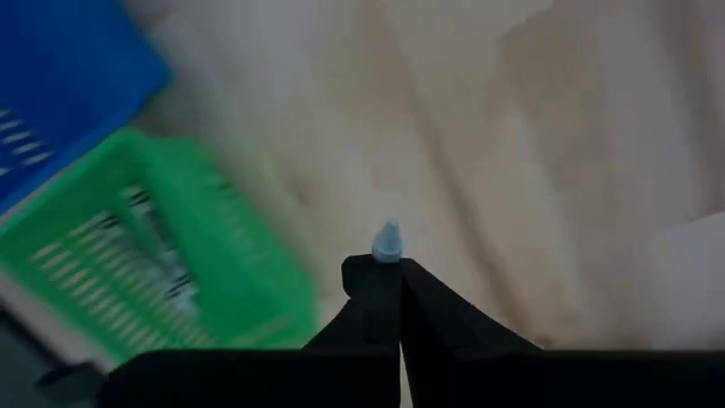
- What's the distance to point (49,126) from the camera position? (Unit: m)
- Its depth is about 0.210 metres.
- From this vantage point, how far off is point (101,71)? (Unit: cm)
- Close to 19.8 centimetres.
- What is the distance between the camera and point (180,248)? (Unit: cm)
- Close to 24.1 centimetres.
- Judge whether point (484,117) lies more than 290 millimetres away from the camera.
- no
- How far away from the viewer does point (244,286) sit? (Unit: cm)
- I'd say 25.0 centimetres.
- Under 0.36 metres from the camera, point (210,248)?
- yes
